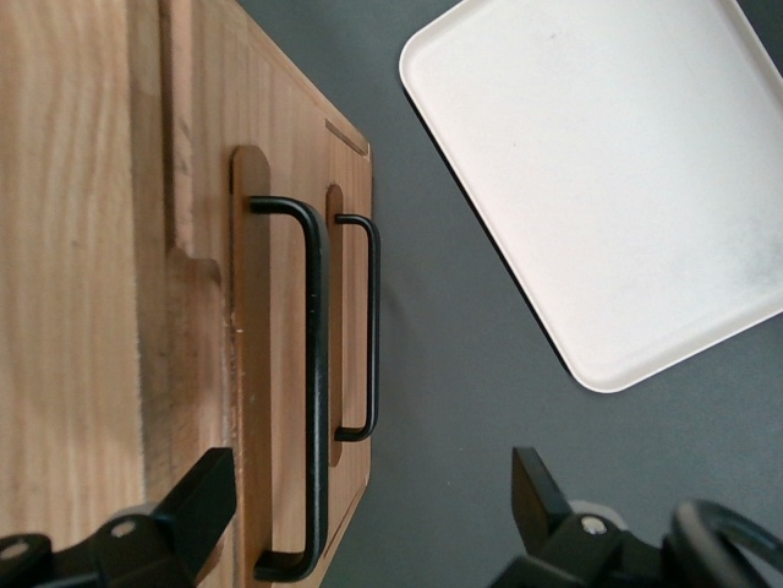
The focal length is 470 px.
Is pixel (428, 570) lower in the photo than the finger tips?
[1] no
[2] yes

2

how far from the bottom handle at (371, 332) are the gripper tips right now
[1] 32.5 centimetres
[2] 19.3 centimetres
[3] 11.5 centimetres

2

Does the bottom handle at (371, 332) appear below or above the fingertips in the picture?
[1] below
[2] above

2

